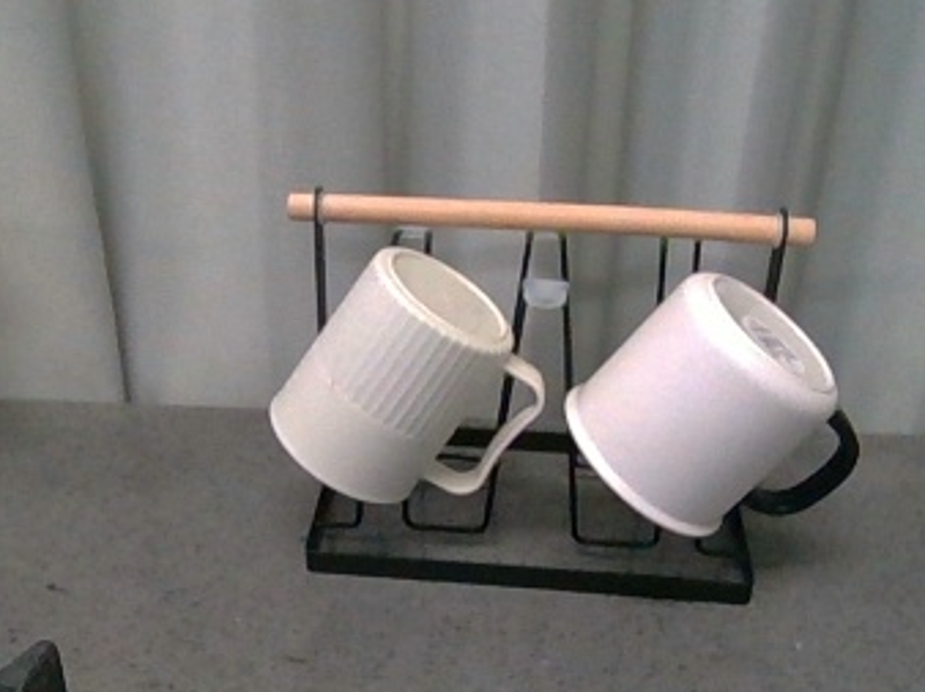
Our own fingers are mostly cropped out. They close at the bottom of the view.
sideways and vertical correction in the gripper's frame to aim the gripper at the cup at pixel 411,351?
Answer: 0.6 centimetres left / 13.9 centimetres down
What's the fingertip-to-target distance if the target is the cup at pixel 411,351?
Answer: approximately 37.7 centimetres
